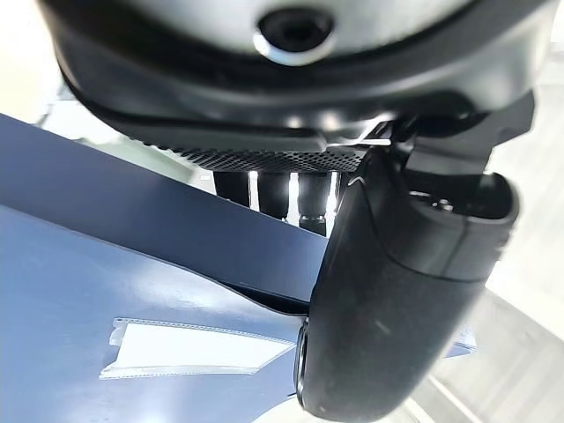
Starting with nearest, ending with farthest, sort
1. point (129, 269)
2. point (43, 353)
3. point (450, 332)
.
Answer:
point (450, 332), point (129, 269), point (43, 353)

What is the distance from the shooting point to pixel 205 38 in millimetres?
50

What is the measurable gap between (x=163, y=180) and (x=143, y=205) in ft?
0.04

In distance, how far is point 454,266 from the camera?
0.06m

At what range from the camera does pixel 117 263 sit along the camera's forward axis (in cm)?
8.9

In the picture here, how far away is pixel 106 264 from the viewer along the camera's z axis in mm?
89

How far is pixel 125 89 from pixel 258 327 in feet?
0.32

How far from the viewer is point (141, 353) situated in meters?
0.13

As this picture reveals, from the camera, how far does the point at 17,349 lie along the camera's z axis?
0.11 meters

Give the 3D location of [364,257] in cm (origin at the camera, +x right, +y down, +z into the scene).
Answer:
(1.7, 0.9, 6.6)

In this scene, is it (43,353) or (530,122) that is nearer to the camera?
(530,122)

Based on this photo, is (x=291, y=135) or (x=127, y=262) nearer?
(x=291, y=135)

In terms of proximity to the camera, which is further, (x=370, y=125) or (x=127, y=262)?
(x=127, y=262)

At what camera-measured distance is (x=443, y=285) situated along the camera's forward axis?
0.06 metres

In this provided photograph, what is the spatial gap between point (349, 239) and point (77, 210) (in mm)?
84

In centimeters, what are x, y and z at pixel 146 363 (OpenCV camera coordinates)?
(-7.4, 7.1, 13.3)

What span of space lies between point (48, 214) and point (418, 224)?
0.10 meters

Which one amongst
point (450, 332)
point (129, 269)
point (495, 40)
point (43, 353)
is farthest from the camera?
point (43, 353)

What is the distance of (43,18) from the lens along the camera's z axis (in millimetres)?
42

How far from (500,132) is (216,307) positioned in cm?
10.5

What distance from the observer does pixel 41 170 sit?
3.32 inches

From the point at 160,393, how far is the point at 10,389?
69mm

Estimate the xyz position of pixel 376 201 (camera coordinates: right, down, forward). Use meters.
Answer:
(0.019, -0.005, 0.061)
